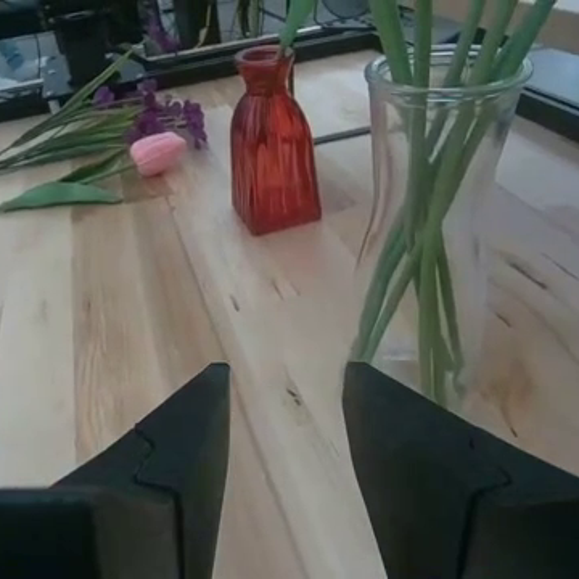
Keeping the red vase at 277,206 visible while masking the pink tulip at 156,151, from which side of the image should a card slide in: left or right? Left.
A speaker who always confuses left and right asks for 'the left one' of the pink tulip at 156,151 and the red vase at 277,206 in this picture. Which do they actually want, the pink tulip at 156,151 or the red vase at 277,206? The red vase.
